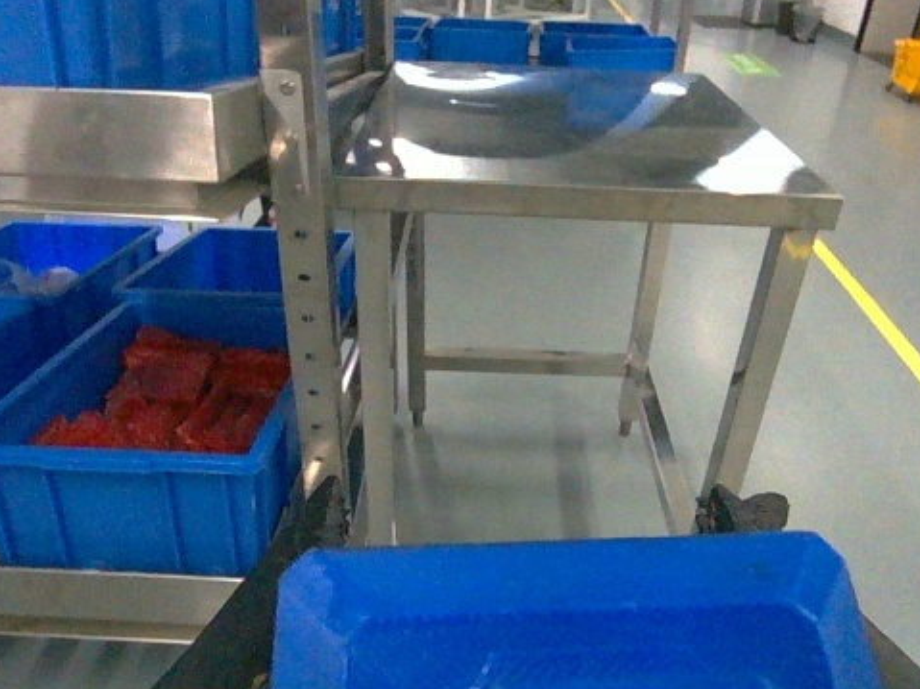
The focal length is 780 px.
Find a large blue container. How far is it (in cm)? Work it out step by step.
Location: (703, 659)
Edges: (275, 658), (872, 658)
Size in the image = 872 - 275 = 597 px
Actual size ≈ 4.8 cm
Distance = focal length · actual size / size in the image = 780 · 4.8 / 597 = 6.3 cm
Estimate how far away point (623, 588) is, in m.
0.06
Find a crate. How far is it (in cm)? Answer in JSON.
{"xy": [62, 509], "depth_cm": 88.2}
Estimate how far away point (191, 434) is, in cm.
104.1
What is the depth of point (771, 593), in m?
0.06
